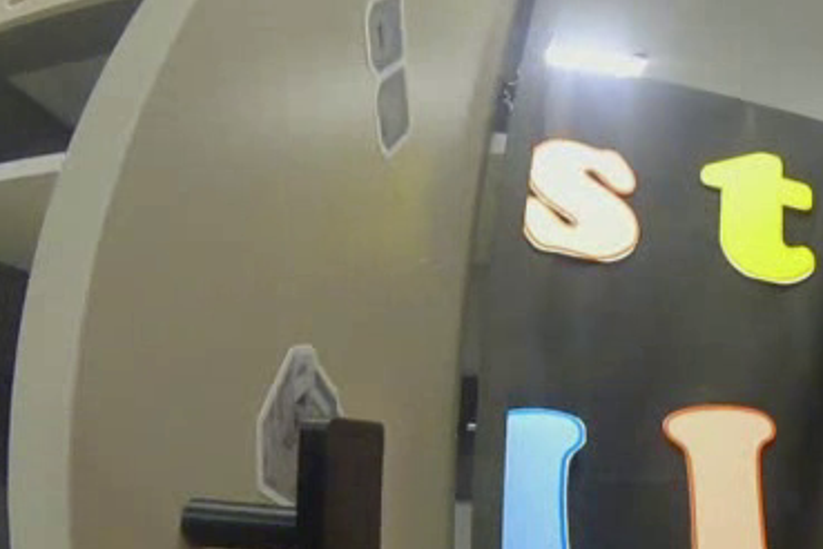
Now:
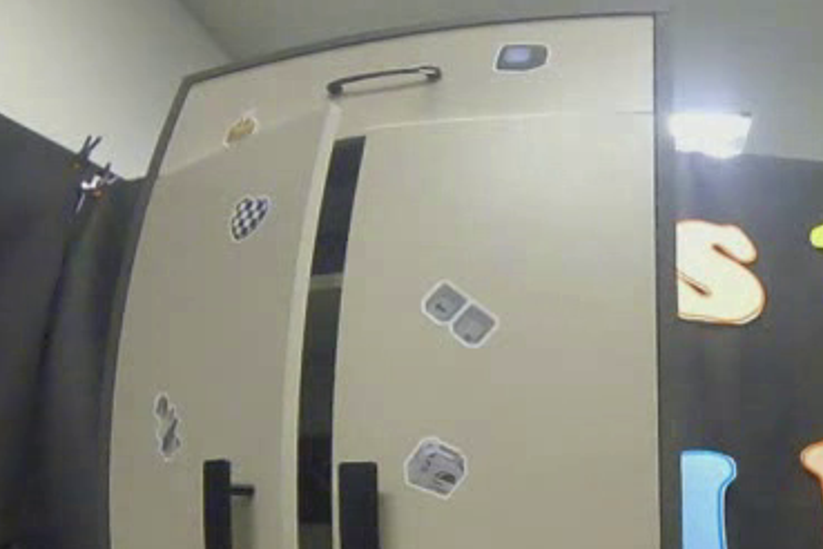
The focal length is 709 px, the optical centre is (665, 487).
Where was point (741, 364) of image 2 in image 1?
[601, 311]
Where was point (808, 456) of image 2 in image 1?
[672, 425]
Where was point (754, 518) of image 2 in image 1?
[602, 495]
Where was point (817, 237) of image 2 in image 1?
[708, 175]
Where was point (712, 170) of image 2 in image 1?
[595, 88]
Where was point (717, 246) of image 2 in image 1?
[591, 171]
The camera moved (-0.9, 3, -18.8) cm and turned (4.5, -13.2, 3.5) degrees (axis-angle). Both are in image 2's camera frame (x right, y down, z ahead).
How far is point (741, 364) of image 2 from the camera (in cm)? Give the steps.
Match in image 1: (601, 311)
Lens distortion: too large to triangulate
Depth ≈ 116.1 cm
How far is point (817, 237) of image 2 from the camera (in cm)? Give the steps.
Match in image 1: (708, 175)
Lens distortion: too large to triangulate
Depth ≈ 126.3 cm
